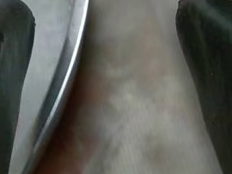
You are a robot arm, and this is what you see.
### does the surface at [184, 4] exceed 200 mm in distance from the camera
nope

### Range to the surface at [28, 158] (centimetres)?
approximately 9 cm

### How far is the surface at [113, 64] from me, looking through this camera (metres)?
approximately 0.12 m

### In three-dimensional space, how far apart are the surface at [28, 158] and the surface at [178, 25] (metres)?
approximately 0.05 m

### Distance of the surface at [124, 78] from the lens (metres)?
approximately 0.12 m

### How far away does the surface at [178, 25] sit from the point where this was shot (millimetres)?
approximately 91 mm

